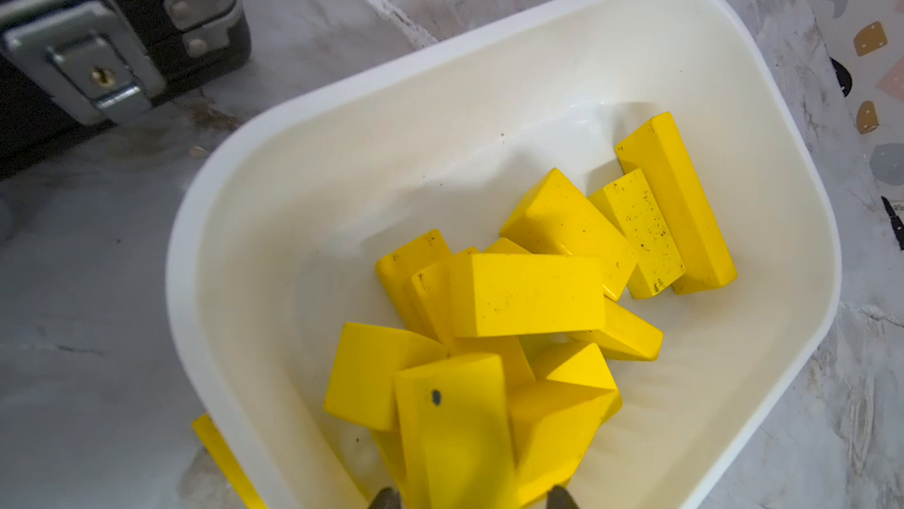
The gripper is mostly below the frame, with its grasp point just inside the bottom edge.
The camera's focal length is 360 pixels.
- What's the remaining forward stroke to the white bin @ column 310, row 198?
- 2.6 inches
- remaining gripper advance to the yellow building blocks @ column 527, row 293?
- 1.8 inches
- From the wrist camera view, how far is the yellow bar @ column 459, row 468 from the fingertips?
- 0.4 inches
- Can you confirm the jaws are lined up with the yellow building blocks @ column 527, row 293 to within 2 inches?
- yep
